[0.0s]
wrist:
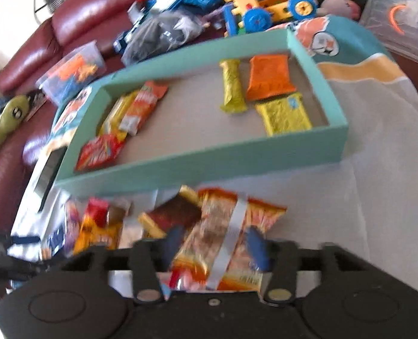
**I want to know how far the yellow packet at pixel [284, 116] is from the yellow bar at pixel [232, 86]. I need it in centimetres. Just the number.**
9.5

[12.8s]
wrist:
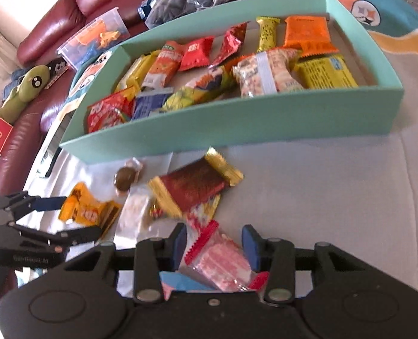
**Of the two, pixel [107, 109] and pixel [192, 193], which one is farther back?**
pixel [107, 109]

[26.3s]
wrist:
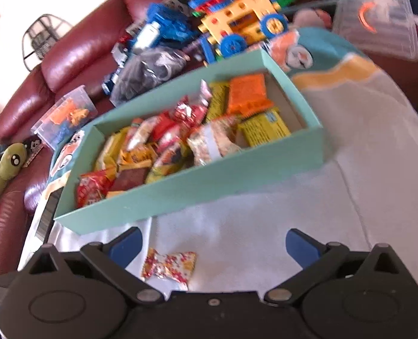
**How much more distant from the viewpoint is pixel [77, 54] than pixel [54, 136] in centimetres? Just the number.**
23.6

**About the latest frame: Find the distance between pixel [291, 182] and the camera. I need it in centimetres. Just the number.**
22.6

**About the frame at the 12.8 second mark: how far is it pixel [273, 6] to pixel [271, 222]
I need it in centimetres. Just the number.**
31.1

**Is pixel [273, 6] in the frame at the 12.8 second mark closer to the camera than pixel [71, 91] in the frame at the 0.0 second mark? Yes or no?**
yes

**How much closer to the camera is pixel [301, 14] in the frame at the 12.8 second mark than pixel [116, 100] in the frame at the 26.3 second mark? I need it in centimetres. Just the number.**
39.0

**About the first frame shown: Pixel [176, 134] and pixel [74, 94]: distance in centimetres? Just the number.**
51.1

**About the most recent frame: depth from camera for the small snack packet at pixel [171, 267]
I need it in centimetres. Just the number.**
22.0

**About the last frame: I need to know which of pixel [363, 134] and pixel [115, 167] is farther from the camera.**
pixel [115, 167]

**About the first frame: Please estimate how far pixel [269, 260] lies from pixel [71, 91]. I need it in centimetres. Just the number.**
91.2

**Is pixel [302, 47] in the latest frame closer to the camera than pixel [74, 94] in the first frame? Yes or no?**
yes

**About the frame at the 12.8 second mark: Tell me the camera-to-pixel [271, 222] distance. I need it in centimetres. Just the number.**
16.3

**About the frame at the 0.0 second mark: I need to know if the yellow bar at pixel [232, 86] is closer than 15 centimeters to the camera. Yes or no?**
no

